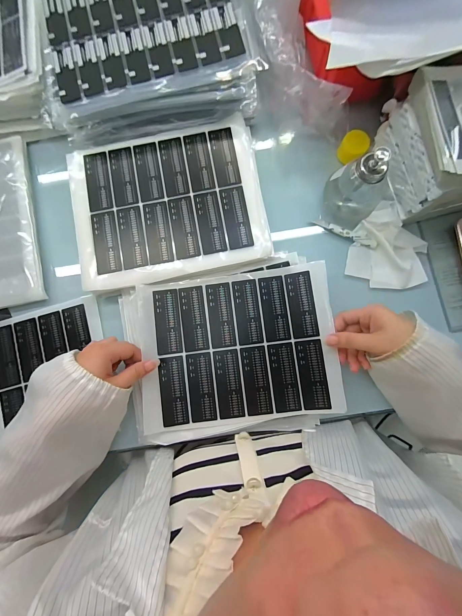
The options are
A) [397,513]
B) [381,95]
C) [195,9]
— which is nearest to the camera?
[397,513]

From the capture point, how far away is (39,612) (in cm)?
18.2

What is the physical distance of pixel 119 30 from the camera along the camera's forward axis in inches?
13.99

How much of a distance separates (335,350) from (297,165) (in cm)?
35.8

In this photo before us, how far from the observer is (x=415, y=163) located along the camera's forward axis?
32.4cm

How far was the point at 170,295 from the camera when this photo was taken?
0.38 meters

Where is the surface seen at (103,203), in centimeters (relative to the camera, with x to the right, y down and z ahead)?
(-19.0, -15.6, 38.5)

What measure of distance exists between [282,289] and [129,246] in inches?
9.05

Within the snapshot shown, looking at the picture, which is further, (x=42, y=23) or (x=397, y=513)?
(x=42, y=23)

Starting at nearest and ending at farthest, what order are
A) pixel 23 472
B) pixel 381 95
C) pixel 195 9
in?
pixel 23 472, pixel 195 9, pixel 381 95

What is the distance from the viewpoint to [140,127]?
37.8 centimetres

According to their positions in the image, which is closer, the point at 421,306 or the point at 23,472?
the point at 23,472

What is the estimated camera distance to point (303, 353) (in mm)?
358

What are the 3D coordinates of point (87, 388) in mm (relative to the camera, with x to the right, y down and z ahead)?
(-156, 87, 281)

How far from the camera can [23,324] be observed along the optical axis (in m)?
0.40

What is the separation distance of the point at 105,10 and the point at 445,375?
64.0 centimetres

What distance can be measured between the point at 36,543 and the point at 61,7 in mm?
671

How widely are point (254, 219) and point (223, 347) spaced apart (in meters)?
0.19

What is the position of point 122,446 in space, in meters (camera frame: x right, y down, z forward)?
(-0.155, 0.199, 0.371)

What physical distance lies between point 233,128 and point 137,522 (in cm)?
49.9

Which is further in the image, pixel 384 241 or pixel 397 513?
pixel 384 241

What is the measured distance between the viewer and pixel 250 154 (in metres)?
0.39

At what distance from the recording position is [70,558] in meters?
0.23
